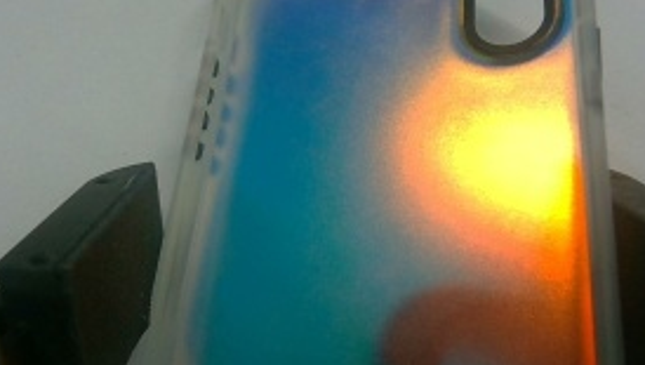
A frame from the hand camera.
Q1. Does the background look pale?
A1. Yes, it's pale grey.

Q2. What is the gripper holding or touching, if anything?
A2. Its fingers are on either side of an iridescent phone case, though it's hard to tell whether they are gripping it.

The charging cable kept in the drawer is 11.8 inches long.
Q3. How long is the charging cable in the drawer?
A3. 11.8 inches

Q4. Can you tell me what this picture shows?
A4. A shiny, multicoloured phone case with a clear frosted rim sits between two dark gripper fingers against a pale grey background.

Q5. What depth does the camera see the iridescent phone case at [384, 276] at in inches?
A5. 3.0 inches

